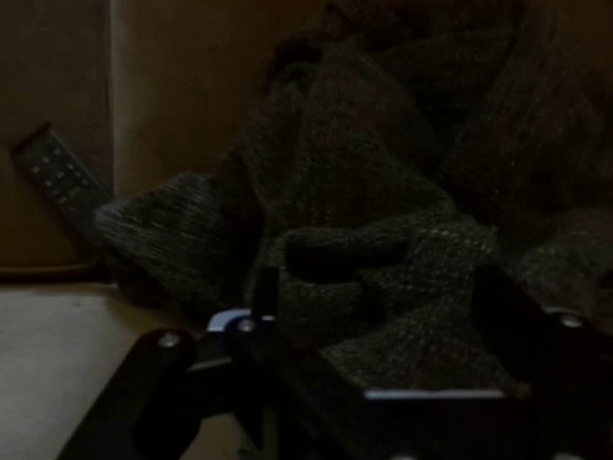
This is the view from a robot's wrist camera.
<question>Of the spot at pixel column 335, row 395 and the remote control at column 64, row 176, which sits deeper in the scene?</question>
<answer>the remote control at column 64, row 176</answer>
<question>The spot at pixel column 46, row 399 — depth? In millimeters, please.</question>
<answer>339 mm</answer>
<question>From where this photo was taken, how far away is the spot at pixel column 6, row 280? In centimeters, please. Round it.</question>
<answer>45 cm</answer>
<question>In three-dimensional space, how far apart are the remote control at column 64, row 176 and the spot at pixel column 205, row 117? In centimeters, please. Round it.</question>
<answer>14 cm</answer>
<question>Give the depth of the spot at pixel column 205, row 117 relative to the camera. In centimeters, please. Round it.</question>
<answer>42 cm</answer>
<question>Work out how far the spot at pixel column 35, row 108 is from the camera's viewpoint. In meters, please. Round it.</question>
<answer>0.41 m</answer>
